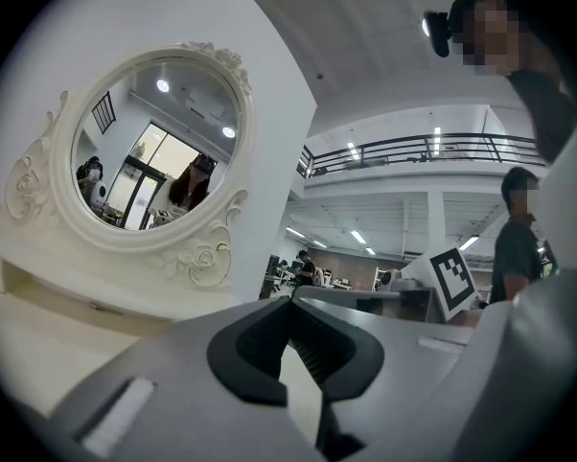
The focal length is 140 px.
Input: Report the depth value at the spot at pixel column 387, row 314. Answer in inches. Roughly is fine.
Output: Approx. 4in.
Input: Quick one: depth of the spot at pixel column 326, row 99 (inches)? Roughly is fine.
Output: Approx. 131in.
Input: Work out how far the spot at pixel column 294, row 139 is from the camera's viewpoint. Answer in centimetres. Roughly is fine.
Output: Approx. 65cm.
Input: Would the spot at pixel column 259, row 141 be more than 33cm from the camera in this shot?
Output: Yes.
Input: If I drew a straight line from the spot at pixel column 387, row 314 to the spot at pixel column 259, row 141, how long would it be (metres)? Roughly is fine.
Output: Approx. 0.59m.
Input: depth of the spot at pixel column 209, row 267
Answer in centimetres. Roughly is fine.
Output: Approx. 36cm.
